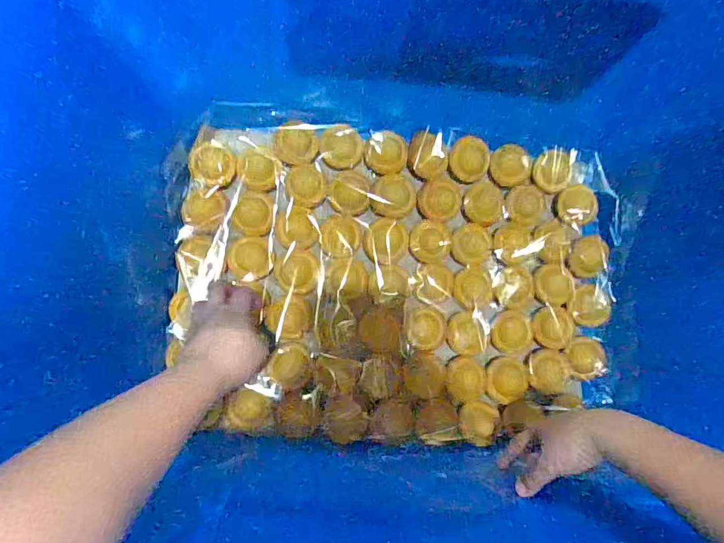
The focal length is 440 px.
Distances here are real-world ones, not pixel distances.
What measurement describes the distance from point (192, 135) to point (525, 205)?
47.6 cm

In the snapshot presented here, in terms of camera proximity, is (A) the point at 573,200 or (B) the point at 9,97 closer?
(B) the point at 9,97

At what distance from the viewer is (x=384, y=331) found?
626mm

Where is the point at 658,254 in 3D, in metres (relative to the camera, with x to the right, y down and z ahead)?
(0.383, -0.022, 0.558)

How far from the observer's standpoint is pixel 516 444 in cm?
53.0

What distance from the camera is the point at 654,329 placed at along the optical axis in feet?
1.823

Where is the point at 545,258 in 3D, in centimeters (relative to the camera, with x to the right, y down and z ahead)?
(27.3, -2.0, 65.0)

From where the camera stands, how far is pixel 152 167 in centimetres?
52.1

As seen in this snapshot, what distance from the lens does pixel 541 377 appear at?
64.3 centimetres

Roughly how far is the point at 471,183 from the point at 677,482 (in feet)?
1.426

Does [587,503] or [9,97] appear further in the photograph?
[587,503]

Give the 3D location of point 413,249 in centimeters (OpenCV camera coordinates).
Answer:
(7.5, -3.2, 64.1)

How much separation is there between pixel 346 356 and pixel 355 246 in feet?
0.504

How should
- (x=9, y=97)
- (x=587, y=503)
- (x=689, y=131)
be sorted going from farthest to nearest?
(x=689, y=131)
(x=587, y=503)
(x=9, y=97)

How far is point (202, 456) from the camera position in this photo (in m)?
0.368

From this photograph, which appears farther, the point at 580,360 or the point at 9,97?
the point at 580,360

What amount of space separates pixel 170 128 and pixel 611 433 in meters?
0.579

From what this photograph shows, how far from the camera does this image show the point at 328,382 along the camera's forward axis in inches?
24.25

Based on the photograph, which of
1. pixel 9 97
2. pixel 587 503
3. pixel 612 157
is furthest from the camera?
pixel 612 157

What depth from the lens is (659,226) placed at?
55.8 centimetres

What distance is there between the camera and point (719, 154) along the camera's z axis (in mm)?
471

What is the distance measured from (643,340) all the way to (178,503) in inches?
22.15

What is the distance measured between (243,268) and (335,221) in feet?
0.465
